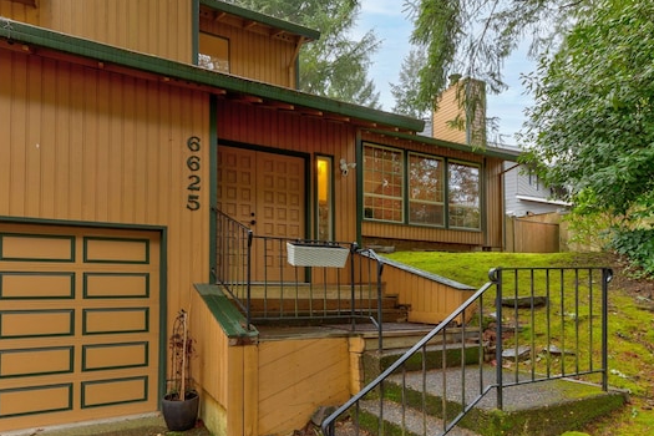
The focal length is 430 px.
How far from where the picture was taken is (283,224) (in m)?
6.33

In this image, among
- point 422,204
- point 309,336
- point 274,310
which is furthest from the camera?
point 422,204

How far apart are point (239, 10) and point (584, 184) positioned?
619 cm

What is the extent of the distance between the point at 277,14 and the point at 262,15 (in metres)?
8.17

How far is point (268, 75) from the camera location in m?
8.06

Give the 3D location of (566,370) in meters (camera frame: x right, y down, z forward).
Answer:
(2.16, 1.38, 3.90)

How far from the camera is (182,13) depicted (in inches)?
214

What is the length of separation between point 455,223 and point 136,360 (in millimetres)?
8417

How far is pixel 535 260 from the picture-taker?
7.41 meters

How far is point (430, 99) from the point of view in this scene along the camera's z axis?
6746mm

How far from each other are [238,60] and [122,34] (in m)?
2.91

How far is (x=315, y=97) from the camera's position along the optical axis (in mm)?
5633

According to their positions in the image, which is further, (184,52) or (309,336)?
(184,52)

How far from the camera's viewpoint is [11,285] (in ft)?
13.4

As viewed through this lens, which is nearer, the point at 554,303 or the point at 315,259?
the point at 315,259

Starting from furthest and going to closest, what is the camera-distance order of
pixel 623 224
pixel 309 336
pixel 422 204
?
pixel 422 204 → pixel 623 224 → pixel 309 336

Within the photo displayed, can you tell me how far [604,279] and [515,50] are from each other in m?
4.53

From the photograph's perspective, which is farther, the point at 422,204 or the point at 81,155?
the point at 422,204

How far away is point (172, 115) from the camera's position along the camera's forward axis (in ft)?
16.3

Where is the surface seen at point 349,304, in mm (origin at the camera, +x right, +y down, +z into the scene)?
(286, 1114, 5509)

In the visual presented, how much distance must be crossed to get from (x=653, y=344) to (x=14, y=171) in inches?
255

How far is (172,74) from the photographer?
4.67 meters

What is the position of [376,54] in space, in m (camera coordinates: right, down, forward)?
(1.95, -6.44, 16.86)
